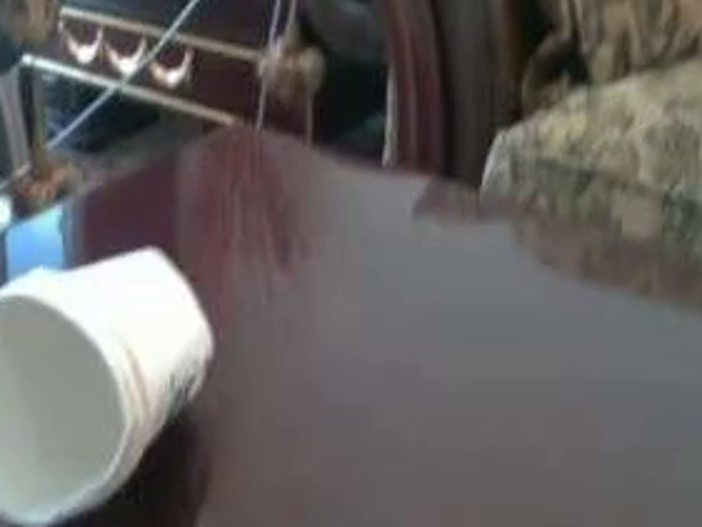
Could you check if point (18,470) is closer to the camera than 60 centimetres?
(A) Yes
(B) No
A
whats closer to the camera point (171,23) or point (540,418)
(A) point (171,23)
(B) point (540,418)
B
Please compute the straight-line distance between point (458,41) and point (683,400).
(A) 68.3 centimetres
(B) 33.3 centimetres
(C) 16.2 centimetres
A
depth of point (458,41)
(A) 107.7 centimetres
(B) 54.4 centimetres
A
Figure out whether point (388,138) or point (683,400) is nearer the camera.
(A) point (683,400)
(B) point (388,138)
A
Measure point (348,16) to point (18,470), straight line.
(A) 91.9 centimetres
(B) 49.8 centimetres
A
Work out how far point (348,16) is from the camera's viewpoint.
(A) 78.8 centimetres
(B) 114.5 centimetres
B
